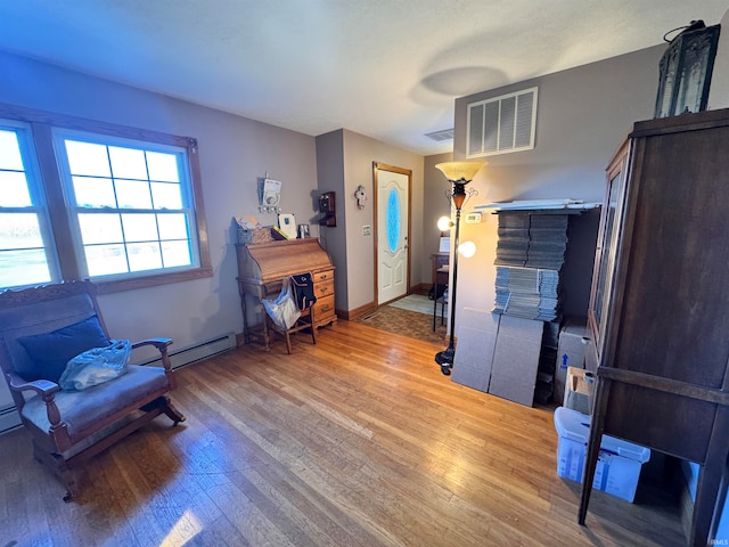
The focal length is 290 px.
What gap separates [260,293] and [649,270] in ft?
9.59

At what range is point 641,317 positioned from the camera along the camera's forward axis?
1064 millimetres

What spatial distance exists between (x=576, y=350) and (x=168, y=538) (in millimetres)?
2606

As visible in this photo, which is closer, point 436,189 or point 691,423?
point 691,423

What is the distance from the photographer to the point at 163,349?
1.97m

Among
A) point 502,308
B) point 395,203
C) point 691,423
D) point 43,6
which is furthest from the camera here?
point 395,203

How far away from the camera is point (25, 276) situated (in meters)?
2.05

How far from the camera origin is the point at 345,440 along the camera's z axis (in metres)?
1.85

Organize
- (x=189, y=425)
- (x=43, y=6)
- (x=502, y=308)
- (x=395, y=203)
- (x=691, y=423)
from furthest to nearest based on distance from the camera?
(x=395, y=203), (x=502, y=308), (x=189, y=425), (x=43, y=6), (x=691, y=423)

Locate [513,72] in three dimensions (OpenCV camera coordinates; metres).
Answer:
(1.16, -1.56, 2.23)

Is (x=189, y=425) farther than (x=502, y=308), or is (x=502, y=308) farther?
(x=502, y=308)

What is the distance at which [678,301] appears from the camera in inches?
39.6

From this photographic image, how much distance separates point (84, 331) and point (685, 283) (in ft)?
10.3

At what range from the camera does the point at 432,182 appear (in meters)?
5.16

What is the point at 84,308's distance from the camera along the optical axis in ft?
6.71

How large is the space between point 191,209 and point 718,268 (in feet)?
11.5

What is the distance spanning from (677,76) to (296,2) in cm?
178

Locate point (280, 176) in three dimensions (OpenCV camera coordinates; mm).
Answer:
(-1019, -1186, 3492)

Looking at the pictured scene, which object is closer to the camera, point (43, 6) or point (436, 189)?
point (43, 6)

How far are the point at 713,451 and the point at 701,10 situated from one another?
88.0 inches

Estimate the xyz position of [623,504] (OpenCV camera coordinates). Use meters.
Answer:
(1.27, 1.13, 1.41)

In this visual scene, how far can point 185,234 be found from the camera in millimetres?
2867

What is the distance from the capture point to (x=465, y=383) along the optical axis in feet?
7.94
